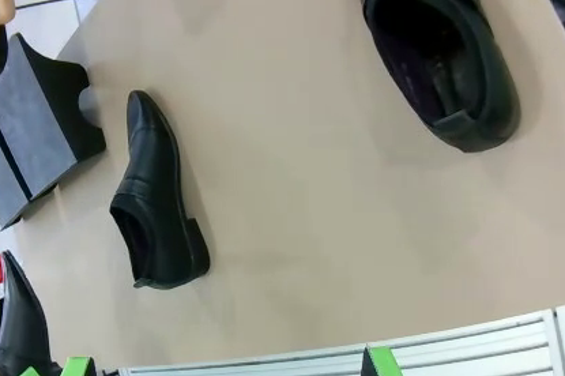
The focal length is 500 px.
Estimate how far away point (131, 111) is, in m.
0.669
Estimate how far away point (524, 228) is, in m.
0.352
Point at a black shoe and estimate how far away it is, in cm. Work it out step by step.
Pixel: (165, 243)
Opposite edges: (111, 201), (179, 182)
Apparent size = sqrt((179 - 111)**2 + (201 - 182)**2) = 71 px
Actual size ~ 9.3 cm
Depth = focal length * actual size / apparent size = 500 * 9.3 / 71 = 65.5 cm
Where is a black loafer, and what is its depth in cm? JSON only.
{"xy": [426, 21], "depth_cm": 33.8}
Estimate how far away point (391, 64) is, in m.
0.333
